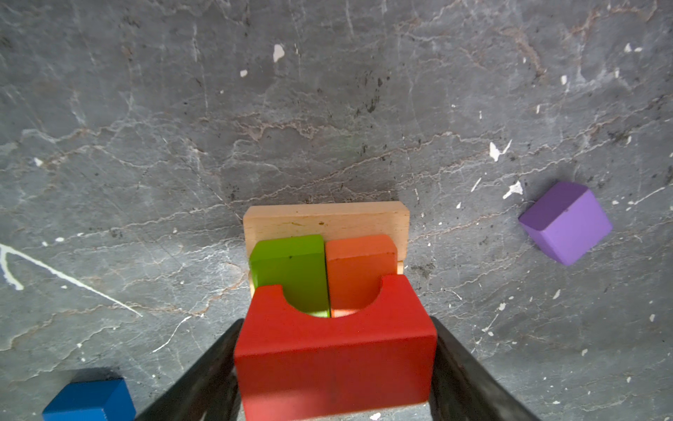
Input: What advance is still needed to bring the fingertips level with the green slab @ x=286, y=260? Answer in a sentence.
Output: The axial distance from the jaws to the green slab @ x=286, y=260 is 1.2 cm.
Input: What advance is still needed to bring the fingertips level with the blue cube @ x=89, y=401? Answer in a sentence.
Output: The axial distance from the jaws to the blue cube @ x=89, y=401 is 0.9 cm.
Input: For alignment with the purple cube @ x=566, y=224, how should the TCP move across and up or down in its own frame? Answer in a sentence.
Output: To line the gripper up with the purple cube @ x=566, y=224 in its own frame, it should move 11.6 cm right and 2.4 cm up.
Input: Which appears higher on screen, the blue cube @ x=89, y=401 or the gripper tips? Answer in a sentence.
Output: In the image, the gripper tips appear higher than the blue cube @ x=89, y=401.
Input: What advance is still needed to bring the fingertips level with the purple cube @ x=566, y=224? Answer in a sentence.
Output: The axial distance from the jaws to the purple cube @ x=566, y=224 is 3.7 cm.
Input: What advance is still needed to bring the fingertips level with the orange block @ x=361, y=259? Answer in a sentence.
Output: The axial distance from the jaws to the orange block @ x=361, y=259 is 1.4 cm.
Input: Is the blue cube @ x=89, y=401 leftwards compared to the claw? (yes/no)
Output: yes
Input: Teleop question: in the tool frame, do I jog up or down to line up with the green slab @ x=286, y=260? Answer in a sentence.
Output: For pointing at the green slab @ x=286, y=260, the required vertical shift in the tool frame is up.
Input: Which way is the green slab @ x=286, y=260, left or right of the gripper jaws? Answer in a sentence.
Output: Relative to the gripper, the green slab @ x=286, y=260 is on the left.
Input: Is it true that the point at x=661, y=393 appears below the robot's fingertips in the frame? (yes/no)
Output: Yes.
